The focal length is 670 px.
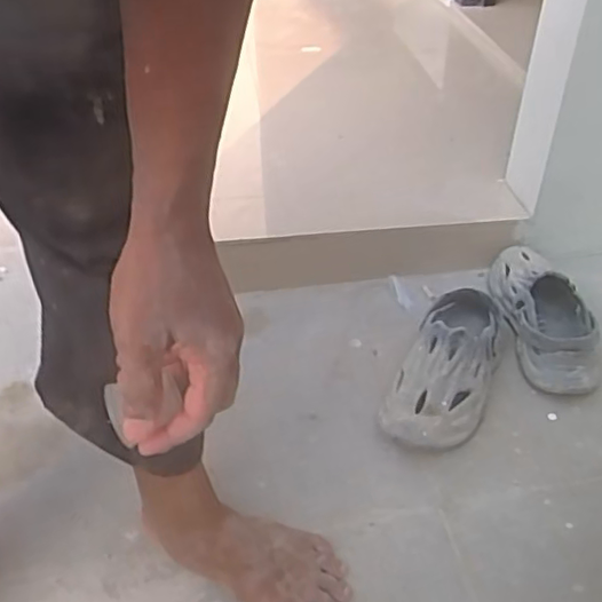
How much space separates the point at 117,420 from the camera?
0.394 meters

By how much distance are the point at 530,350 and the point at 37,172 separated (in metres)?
0.626

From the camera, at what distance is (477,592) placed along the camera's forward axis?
2.130 feet

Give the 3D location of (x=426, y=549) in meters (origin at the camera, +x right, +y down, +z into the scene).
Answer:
(0.130, 0.259, 0.679)

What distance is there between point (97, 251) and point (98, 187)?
2.10 inches

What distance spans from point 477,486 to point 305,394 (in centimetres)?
24.5

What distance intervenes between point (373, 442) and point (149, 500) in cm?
26.3

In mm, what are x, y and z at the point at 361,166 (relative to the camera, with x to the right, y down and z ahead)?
(119, -260, 1295)

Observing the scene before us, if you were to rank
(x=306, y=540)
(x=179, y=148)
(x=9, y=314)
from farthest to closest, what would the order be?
1. (x=9, y=314)
2. (x=306, y=540)
3. (x=179, y=148)

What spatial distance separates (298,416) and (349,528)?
167 mm

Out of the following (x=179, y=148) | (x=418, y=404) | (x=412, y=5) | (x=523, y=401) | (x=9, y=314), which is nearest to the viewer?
(x=179, y=148)

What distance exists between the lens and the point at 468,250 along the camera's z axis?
1.114m

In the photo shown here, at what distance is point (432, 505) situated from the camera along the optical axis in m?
0.720

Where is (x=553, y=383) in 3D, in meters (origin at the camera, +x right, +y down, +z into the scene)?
(0.315, 0.104, 0.802)

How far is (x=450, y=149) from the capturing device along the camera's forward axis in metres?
1.184

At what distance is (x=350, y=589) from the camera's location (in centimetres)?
65.2

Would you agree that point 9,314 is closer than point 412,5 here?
Yes

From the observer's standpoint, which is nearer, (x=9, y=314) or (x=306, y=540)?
(x=306, y=540)

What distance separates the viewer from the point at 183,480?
65.2cm

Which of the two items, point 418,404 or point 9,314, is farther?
point 9,314

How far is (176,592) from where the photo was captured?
26.15 inches

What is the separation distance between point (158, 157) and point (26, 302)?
0.743 metres

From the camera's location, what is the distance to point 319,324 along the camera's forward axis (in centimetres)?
95.8
